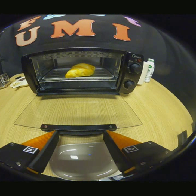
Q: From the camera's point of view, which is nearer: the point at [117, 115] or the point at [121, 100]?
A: The point at [117, 115]
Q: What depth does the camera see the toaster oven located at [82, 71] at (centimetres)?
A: Approx. 26.8 cm
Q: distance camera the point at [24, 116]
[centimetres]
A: Approx. 20.5 cm
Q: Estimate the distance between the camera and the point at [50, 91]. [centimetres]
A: Approx. 28.9 cm
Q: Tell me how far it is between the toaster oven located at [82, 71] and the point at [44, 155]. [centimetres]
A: Approx. 26.6 cm
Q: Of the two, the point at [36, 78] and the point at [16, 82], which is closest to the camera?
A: The point at [36, 78]
